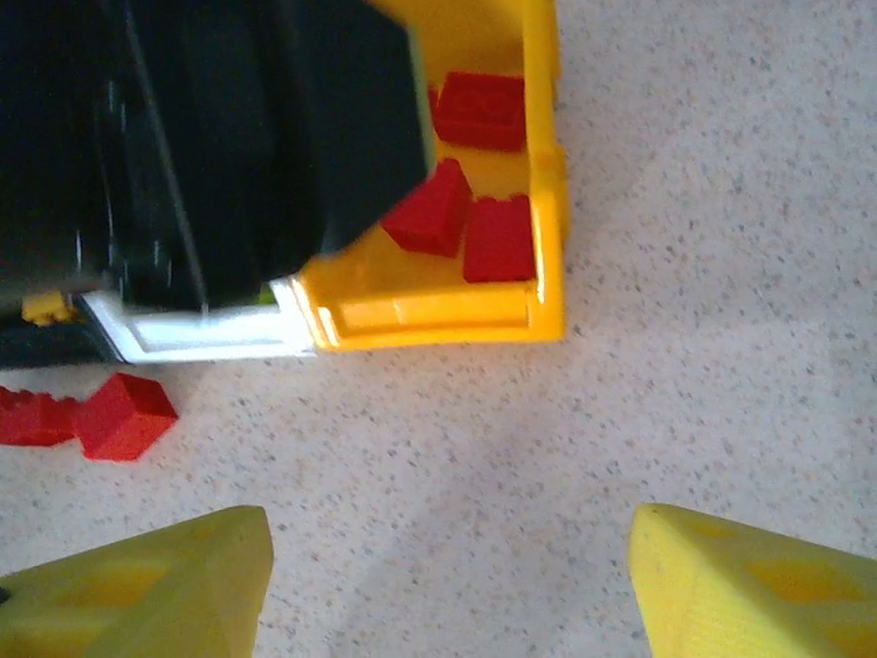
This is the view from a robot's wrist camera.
Input: Distance from the jaw tips to the yellow bin at pixel [439, 313] along the approach axis in inches?
Output: The approach-axis offset between the TCP and the yellow bin at pixel [439, 313] is 6 inches.
